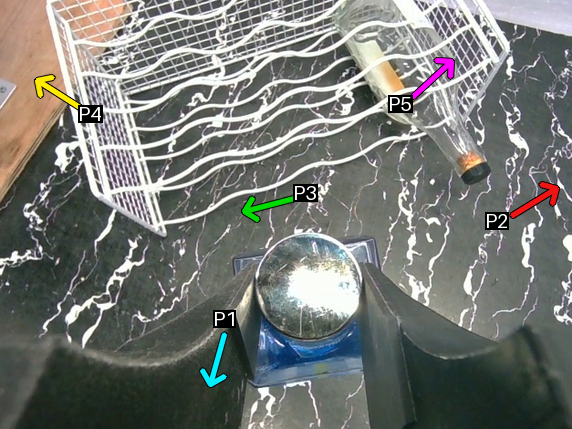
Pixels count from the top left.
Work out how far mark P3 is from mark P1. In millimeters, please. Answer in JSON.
{"value_mm": 388}
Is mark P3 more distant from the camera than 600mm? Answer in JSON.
{"value": false}
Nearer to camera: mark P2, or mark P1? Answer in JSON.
{"value": "mark P1"}
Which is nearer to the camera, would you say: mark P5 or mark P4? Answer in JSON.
{"value": "mark P5"}
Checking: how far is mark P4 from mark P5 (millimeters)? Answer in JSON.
{"value_mm": 494}
